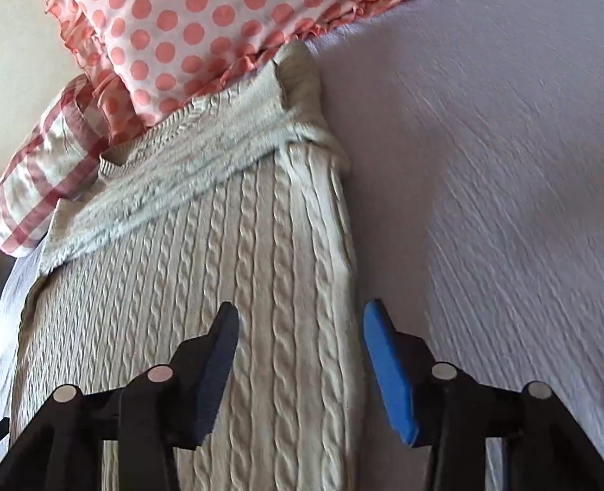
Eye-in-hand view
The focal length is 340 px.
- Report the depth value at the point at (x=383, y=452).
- 13.0 cm.
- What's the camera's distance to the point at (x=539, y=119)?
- 16.7 cm.
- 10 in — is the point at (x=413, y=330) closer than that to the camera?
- Yes.
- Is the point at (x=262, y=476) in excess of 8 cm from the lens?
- Yes.
